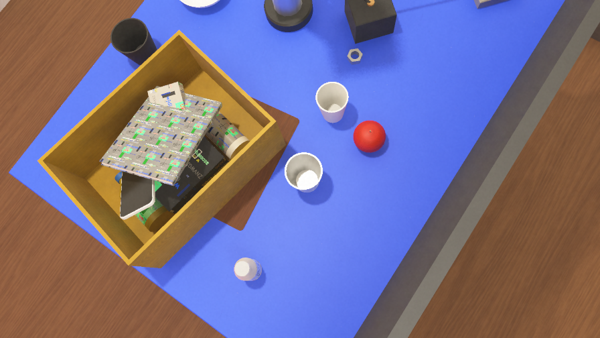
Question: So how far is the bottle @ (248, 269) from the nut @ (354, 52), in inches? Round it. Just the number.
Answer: 22

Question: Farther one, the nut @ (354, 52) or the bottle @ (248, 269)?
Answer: nut

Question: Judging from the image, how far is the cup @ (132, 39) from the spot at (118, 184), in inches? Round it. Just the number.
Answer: 14

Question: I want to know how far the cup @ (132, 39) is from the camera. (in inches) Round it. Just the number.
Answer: 47

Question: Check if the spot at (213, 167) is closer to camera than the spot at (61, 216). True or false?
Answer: true

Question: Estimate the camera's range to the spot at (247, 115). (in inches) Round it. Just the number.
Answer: 45

